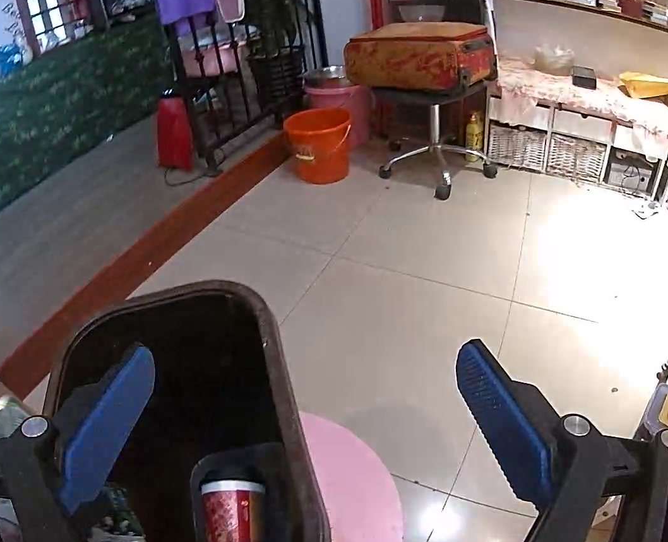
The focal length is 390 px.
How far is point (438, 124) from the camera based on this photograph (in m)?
1.509

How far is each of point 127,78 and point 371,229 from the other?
6.949 ft

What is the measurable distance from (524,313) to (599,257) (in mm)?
426

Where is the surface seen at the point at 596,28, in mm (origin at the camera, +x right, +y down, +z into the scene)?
(1209, -1043, 1186)

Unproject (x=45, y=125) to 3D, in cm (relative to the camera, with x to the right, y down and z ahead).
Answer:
(-177.6, -86.6, 178.9)

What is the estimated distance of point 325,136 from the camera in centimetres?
149.7

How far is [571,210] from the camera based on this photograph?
4.331 feet

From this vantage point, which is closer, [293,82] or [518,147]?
[518,147]

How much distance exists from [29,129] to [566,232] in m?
2.812

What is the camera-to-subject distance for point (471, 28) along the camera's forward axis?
1.139 meters

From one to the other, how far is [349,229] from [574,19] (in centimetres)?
142.0

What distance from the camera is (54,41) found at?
1863 millimetres

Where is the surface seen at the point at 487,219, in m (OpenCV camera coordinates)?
(0.564, -0.181, 1.339)

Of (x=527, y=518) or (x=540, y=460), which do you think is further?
(x=527, y=518)

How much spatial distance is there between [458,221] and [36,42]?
2.890 metres

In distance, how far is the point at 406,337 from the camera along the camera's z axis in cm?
101.0

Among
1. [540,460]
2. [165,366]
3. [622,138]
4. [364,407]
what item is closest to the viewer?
[540,460]

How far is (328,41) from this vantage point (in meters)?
1.965

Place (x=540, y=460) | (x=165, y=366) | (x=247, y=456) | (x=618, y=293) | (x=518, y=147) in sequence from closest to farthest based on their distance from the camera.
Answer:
(x=540, y=460) < (x=165, y=366) < (x=247, y=456) < (x=618, y=293) < (x=518, y=147)

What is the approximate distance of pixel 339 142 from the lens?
1.551m

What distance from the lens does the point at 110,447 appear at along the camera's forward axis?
79 mm

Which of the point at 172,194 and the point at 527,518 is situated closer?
the point at 527,518

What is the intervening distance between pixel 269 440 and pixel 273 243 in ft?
3.172
